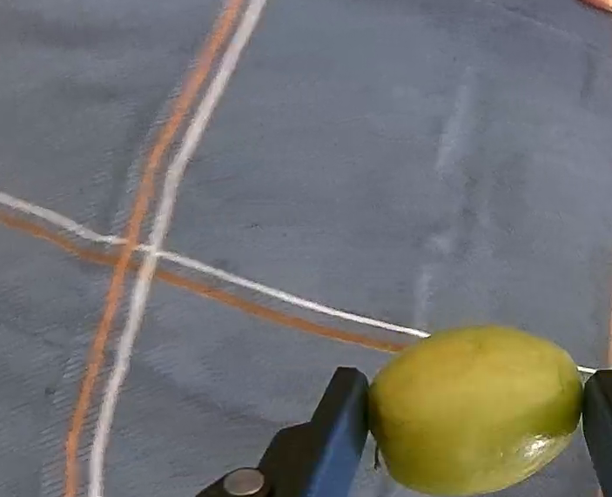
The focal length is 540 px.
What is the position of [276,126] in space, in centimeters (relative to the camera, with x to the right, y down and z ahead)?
(-1.3, -4.8, 21.3)

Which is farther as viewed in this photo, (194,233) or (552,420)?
(194,233)

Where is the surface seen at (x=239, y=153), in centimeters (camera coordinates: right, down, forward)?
(-2.7, -3.6, 20.8)

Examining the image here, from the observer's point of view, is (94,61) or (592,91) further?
(592,91)

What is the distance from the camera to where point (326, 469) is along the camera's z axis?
3.38 inches

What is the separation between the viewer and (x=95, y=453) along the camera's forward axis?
170 millimetres

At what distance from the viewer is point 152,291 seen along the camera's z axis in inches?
7.46

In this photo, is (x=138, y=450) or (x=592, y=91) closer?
(x=138, y=450)

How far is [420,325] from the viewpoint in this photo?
0.196 meters

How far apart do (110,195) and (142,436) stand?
0.088 metres

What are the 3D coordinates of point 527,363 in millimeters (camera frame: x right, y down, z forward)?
(45, 24, 102)

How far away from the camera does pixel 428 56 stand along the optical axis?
231 mm

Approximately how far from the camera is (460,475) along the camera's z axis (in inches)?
3.83

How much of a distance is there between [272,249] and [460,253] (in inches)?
2.90

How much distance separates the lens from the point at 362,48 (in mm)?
228

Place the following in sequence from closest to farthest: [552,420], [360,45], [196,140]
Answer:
[552,420] < [196,140] < [360,45]

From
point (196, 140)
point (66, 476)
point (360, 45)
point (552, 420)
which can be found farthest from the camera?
point (360, 45)

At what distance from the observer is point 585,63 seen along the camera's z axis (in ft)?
0.792

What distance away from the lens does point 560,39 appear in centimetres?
24.4

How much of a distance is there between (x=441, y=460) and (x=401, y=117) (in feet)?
0.519

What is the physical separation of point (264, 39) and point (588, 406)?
195mm

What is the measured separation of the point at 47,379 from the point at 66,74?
0.123 meters

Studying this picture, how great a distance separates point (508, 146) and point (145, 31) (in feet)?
0.565
